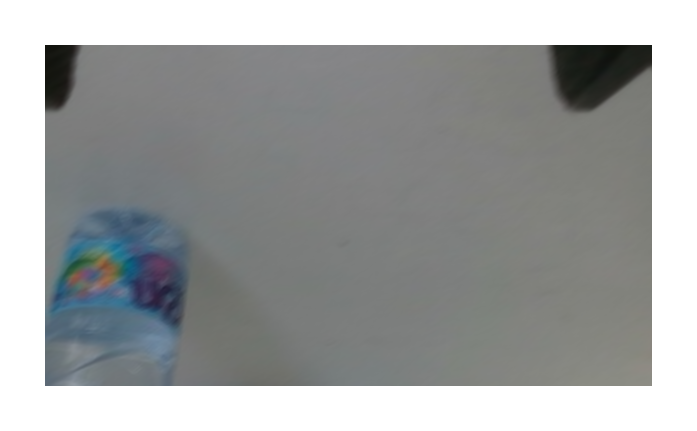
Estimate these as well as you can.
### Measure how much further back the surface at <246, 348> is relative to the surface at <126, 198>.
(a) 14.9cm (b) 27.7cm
a

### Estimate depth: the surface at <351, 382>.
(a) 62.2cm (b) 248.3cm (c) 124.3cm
a

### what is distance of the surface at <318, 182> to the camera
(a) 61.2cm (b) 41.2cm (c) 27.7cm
b

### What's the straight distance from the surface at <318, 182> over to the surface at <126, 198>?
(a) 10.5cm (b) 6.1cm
a

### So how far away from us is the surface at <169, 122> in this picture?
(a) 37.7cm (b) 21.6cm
a

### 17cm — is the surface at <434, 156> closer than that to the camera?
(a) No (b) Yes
a

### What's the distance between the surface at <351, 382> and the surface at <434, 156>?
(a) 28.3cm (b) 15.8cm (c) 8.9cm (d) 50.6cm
a

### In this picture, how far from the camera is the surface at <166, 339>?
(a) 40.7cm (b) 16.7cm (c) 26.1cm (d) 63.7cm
a

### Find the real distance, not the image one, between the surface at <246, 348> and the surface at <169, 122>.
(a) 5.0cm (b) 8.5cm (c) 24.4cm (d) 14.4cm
c

